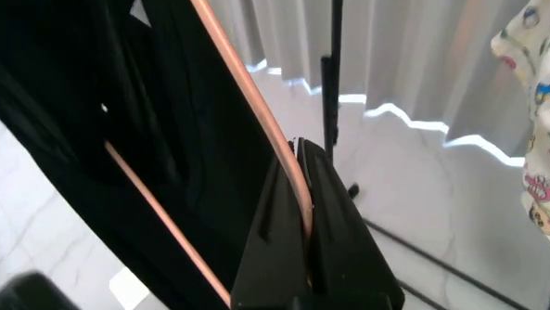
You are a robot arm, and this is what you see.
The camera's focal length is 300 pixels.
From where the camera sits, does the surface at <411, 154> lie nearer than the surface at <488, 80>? No
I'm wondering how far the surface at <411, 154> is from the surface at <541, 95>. Roughly 0.894 m
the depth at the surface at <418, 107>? Roughly 1.309 m
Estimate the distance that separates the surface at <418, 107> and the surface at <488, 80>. Roughly 0.296 m
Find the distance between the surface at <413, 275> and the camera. Roughly 1.031 m
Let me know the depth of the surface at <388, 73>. Roughly 1.298 m
